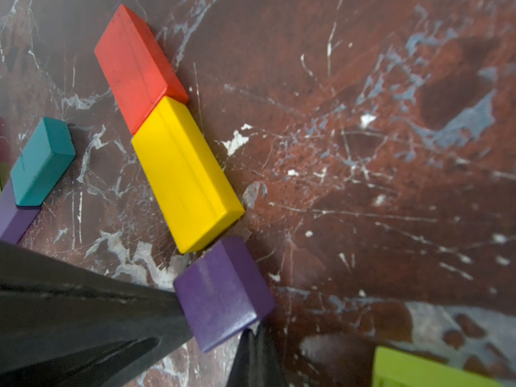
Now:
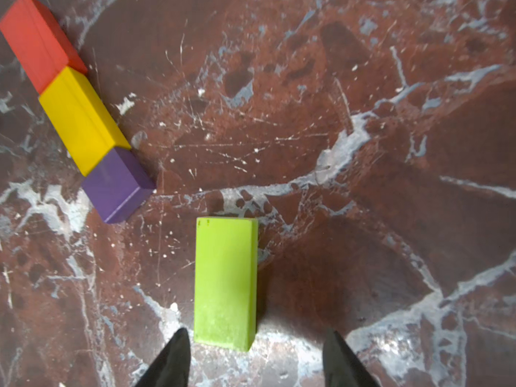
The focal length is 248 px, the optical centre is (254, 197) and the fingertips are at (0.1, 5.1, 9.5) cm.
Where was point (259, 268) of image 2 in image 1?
out of view
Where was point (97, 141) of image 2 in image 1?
[202, 206]
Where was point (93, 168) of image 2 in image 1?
[193, 248]
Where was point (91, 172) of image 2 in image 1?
[190, 252]
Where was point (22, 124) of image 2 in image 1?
[114, 163]
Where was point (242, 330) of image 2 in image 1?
out of view
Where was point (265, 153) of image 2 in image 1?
out of view
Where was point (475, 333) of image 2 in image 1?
out of view
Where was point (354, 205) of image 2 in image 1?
out of view
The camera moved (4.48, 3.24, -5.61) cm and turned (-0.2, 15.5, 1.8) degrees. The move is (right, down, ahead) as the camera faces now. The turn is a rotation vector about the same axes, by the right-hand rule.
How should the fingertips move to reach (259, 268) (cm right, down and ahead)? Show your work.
Same point in image 1: out of view, so can't triangulate
Depth by eye ≈ 13.6 cm
Right of the camera ≈ 0.2 cm
Down from the camera ≈ 3.6 cm
Offset = (right, down, depth) − fingertips = (0.2, 3.6, 13.6) − (0.1, 5.1, 9.5) = (0.1, -1.5, 4.1) cm
Between the fingers? no
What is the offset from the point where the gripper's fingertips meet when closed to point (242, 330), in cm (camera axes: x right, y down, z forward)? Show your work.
Same point in image 1: out of view, so can't triangulate
Depth by eye ≈ 12.2 cm
Right of the camera ≈ -0.6 cm
Down from the camera ≈ 6.1 cm
Offset = (right, down, depth) − fingertips = (-0.6, 6.1, 12.2) − (0.1, 5.1, 9.5) = (-0.7, 1.0, 2.7) cm
Between the fingers? no
